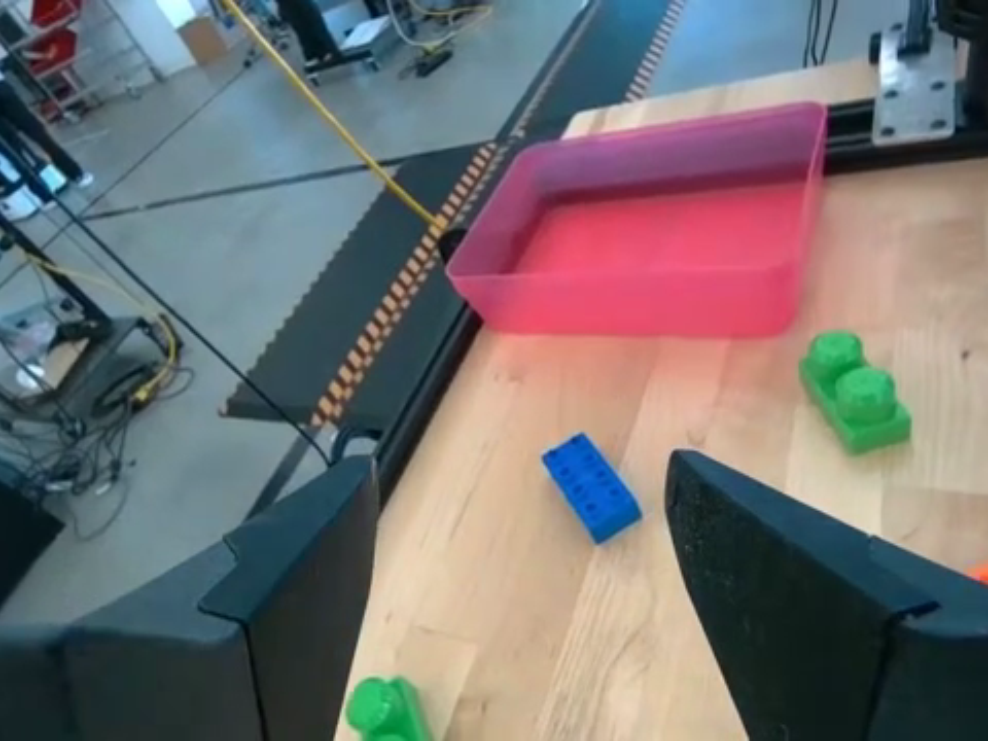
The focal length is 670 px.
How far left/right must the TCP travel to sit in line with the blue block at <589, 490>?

Right: 7 centimeters.

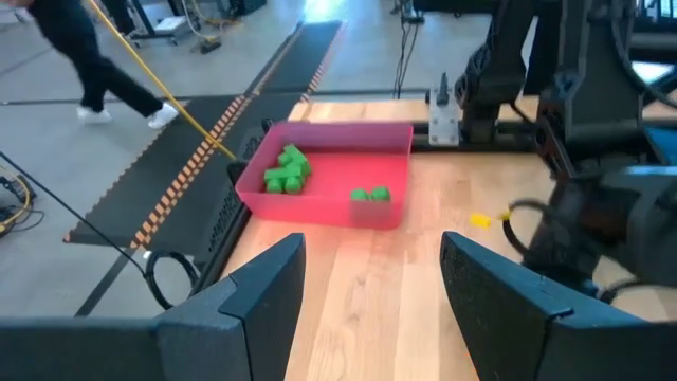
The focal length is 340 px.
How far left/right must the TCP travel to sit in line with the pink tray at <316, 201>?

Left: 5 centimeters.

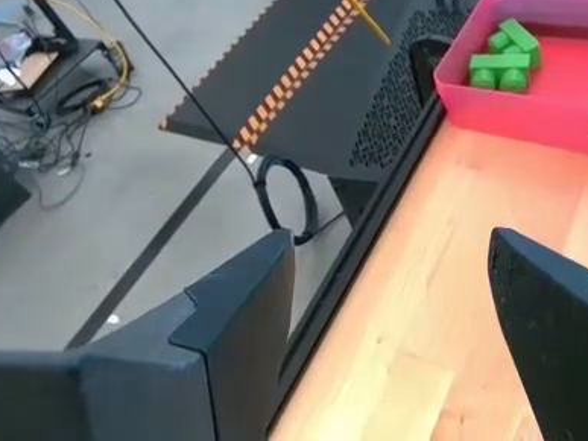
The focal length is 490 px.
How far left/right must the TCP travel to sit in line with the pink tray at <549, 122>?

Right: 18 centimeters.

